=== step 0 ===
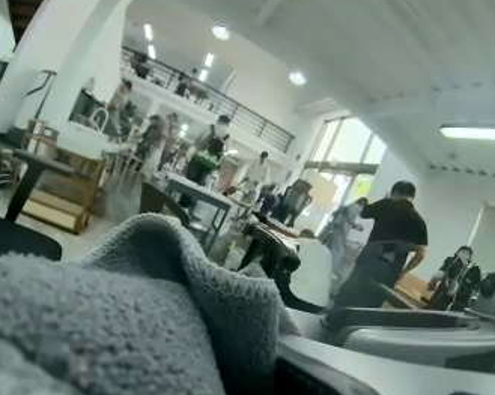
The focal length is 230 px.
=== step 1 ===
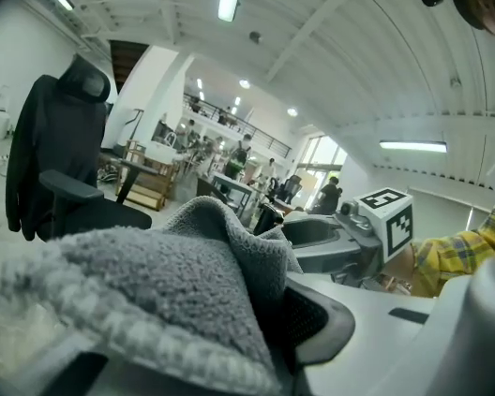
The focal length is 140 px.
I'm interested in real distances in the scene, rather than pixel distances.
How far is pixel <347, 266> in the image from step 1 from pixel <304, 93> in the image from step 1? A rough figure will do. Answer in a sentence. I get 10 feet.
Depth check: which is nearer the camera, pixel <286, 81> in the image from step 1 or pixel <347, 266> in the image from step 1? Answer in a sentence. That would be pixel <347, 266> in the image from step 1.
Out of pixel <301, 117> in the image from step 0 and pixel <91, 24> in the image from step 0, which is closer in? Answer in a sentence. Pretty sure it's pixel <91, 24> in the image from step 0.
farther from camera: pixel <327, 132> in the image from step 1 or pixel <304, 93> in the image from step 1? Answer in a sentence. My answer is pixel <327, 132> in the image from step 1.
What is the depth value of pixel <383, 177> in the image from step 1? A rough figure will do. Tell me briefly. 10 feet.
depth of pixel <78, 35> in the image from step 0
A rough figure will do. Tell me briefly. Close to 6 feet.
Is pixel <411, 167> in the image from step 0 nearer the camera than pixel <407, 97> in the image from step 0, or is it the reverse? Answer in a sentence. Pixel <407, 97> in the image from step 0 is nearer.
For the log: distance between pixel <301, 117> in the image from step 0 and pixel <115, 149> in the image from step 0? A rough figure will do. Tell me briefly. Approximately 15 feet.
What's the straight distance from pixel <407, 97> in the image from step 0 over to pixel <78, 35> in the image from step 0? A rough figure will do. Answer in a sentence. They're about 12 feet apart.
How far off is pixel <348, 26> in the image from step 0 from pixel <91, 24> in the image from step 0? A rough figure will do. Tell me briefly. Approximately 9 feet.
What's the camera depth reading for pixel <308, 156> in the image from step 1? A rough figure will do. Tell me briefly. About 19 feet.
